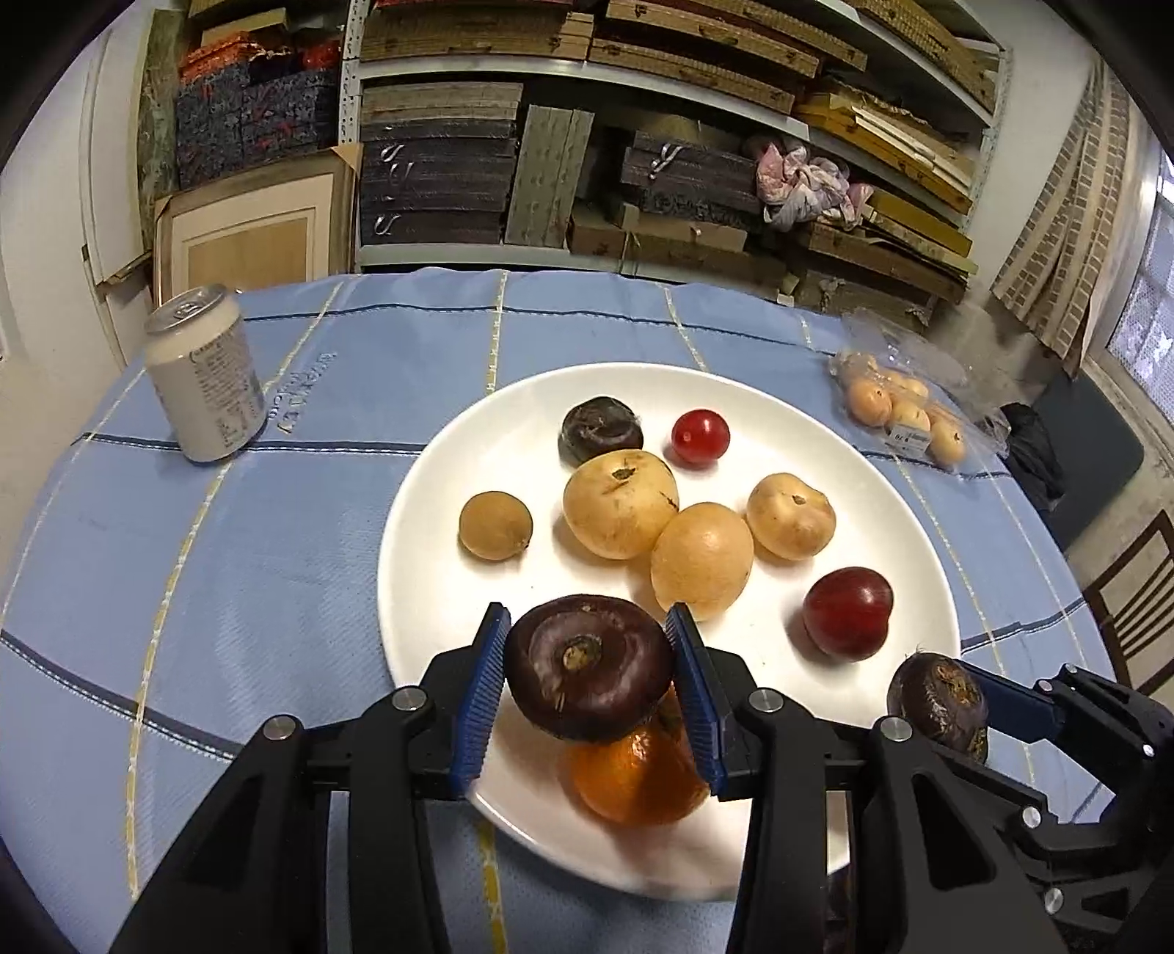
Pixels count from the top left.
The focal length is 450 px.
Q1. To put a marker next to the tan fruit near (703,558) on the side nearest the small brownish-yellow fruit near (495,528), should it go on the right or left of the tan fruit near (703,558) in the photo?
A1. Left.

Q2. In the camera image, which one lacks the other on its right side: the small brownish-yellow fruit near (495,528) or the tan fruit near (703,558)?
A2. The tan fruit.

